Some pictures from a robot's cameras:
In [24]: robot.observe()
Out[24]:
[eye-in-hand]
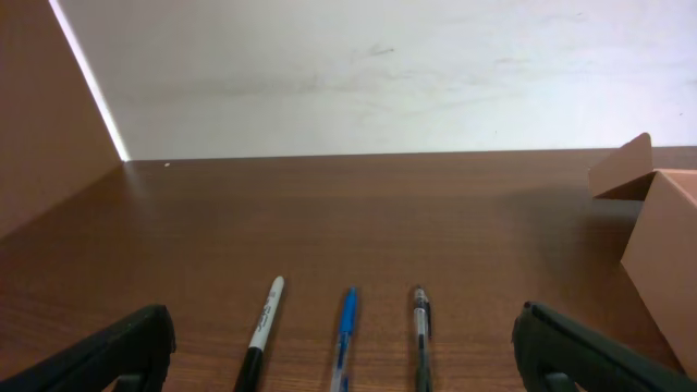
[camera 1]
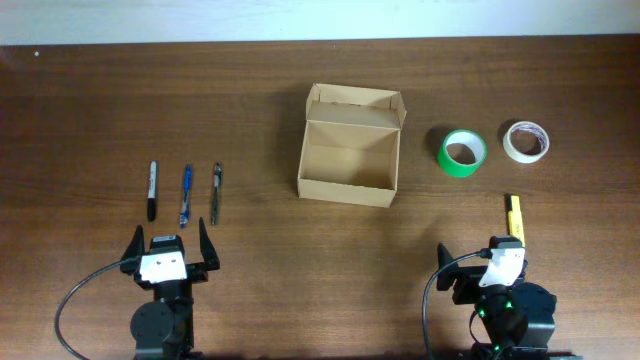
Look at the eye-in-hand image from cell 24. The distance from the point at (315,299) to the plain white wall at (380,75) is 37.3 cm.
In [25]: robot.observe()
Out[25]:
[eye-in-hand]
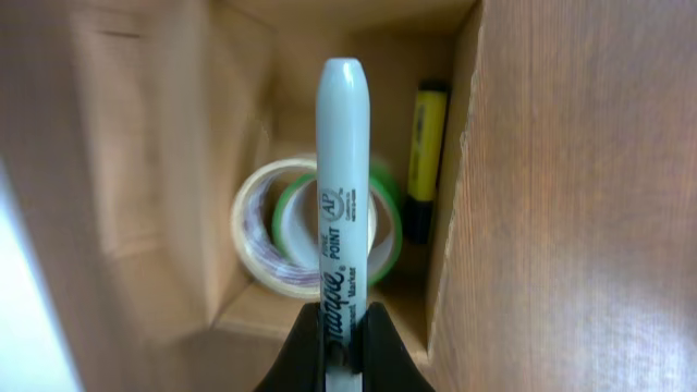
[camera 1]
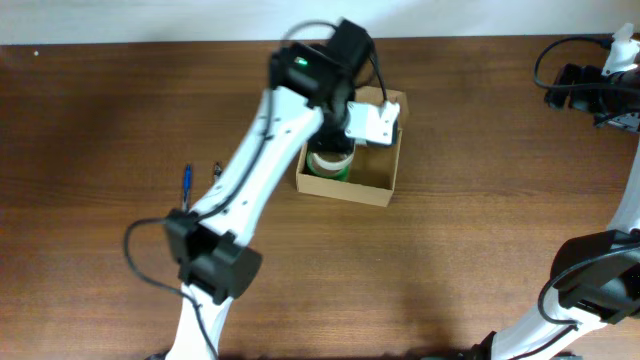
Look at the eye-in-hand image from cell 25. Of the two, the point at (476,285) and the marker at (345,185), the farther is the point at (476,285).
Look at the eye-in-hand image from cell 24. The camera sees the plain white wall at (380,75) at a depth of 55.6 cm.
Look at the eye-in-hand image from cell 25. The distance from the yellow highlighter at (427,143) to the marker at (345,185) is 18.0 cm.
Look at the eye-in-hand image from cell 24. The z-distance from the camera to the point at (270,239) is 42.6 cm.
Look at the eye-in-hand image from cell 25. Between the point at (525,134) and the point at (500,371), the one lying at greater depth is the point at (500,371).
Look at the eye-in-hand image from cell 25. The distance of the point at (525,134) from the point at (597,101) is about 4.8 cm.
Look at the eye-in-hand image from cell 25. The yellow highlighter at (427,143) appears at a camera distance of 24.5 cm.
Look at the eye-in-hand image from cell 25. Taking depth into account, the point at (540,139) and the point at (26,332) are 51.2 cm apart.
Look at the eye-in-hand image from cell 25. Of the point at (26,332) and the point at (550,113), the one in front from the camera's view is the point at (550,113).
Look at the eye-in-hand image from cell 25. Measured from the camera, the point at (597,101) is 23.4 cm away.
